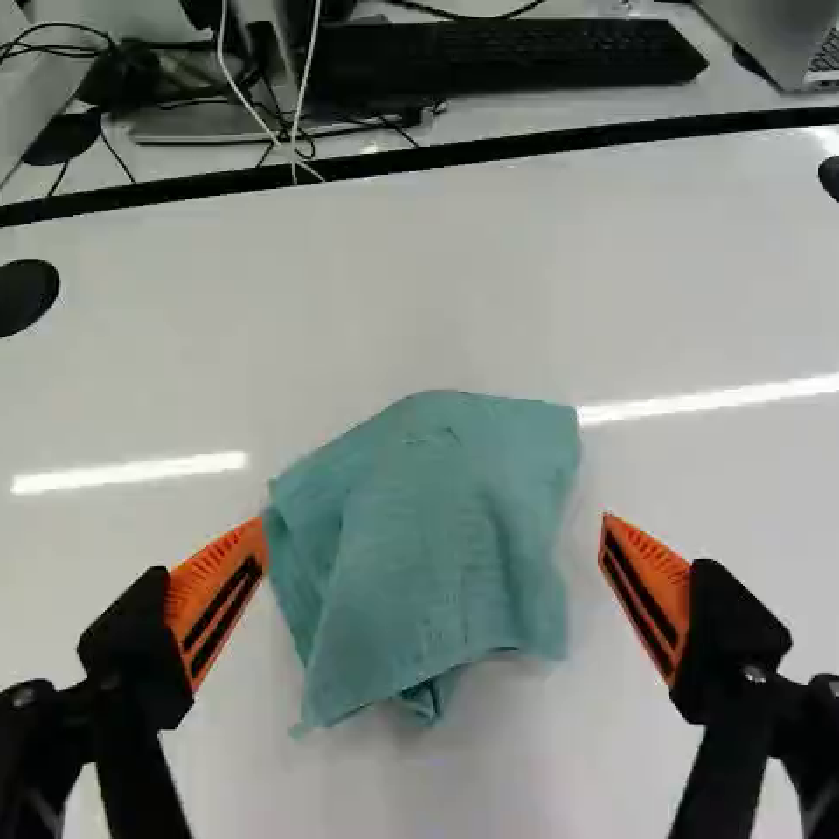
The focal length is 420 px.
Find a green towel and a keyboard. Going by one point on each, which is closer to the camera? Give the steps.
Green towel: at (409, 532), depth ~ 23.4 cm
Keyboard: at (364, 62), depth ~ 43.2 cm
Compare the depths: 23.4 < 43.2
Closer: green towel
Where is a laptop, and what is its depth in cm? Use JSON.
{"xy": [813, 44], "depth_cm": 39.9}
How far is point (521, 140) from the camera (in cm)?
43.4
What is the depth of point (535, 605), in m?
0.243
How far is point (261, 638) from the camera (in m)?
0.261
